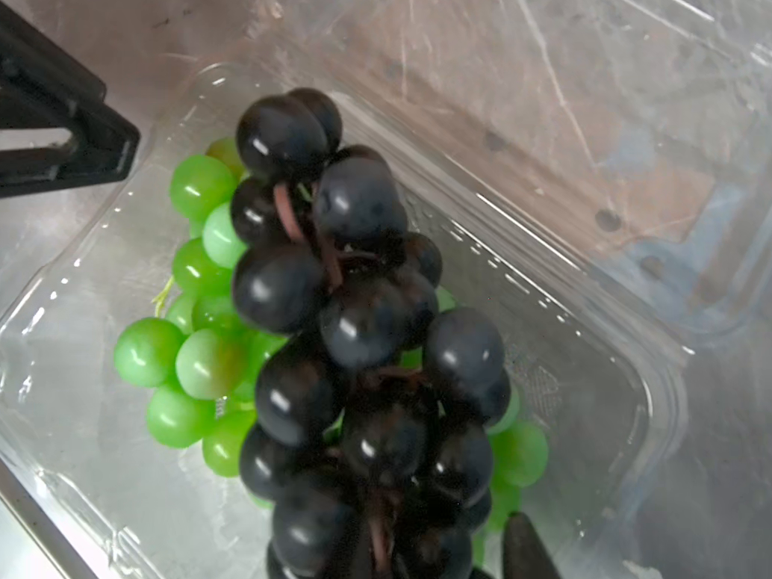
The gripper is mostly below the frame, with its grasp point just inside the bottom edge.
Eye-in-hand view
In the photo, the container near <588, 93> is found to the right of the gripper.
For the jaws to point directly at the container near <588, 93>, the camera frame direction is up.
The distance from the camera to the container near <588, 93> comes out to 19.7 centimetres.
